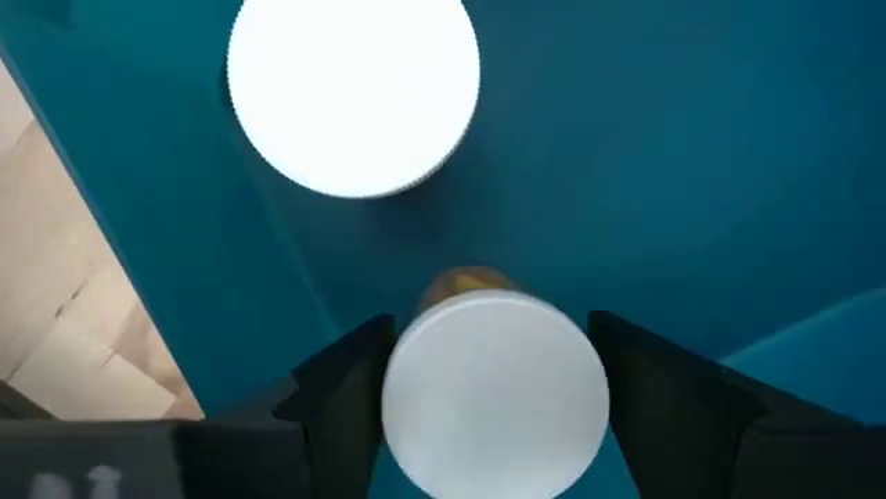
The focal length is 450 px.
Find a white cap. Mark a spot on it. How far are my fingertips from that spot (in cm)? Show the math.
Where the fingertips would meet: pixel (488, 332), depth ~ 11.0 cm
White cap: pixel (496, 390), depth ~ 8.8 cm
Ahead = object depth - fingertip depth = 8.8 - 11.0 = -2.2 cm
Right of the fingertips ~ -0.1 cm
Down from the fingertips ~ 0.8 cm
Distance = sqrt(ahead**2 + right**2 + down**2) = sqrt((-2.2)**2 + (-0.1)**2 + 0.8**2) = 2.3 cm
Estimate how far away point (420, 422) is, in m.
0.088
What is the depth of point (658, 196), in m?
0.158
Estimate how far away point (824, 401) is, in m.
0.133
